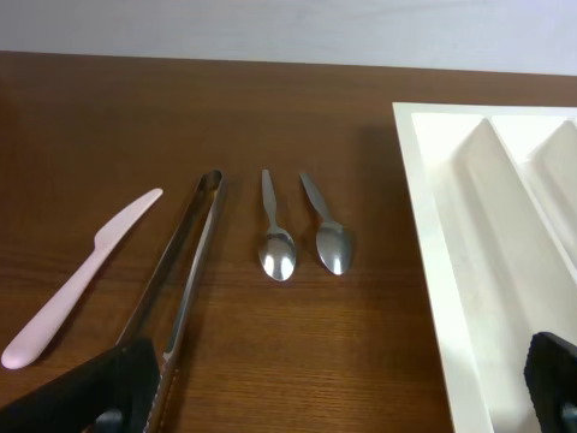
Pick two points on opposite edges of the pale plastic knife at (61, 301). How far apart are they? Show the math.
Physical size ≈ 16.7 cm
Opposite edges: (9, 368), (150, 190)
Size in pixels = √((150 − 9)² + (368 − 190)²) = 227 px
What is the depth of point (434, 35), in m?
0.556
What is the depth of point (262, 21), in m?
0.547
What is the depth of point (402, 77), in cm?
55.4
